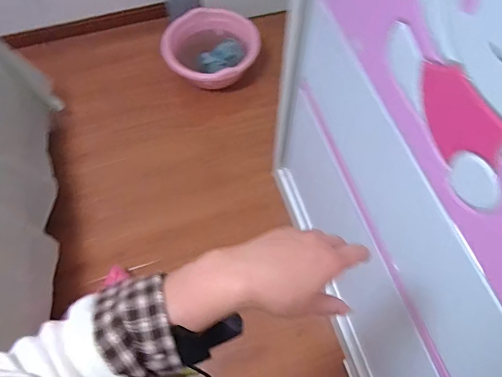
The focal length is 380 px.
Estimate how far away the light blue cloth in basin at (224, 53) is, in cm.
180.6
